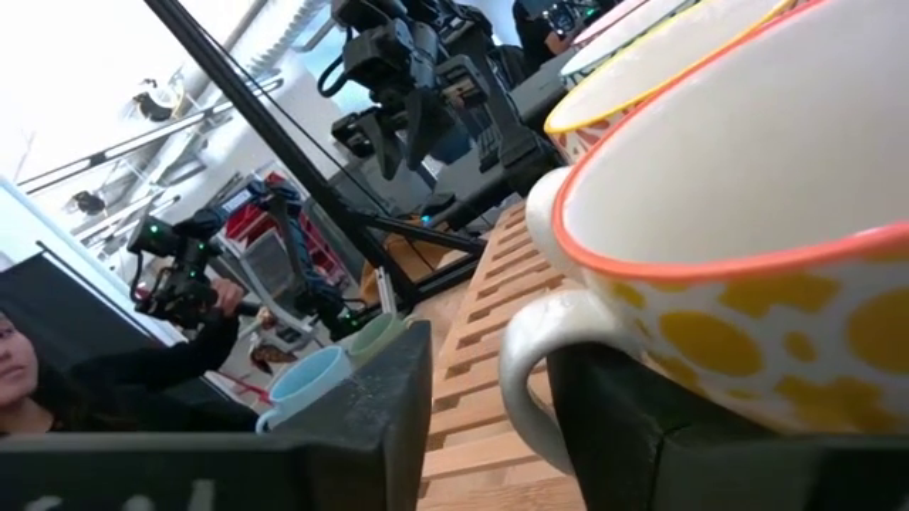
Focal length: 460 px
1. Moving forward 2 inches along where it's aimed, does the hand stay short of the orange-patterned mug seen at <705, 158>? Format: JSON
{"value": false}
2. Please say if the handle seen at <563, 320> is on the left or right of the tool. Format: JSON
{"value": "right"}
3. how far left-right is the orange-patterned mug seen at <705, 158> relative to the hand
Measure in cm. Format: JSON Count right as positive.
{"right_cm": 5.3}
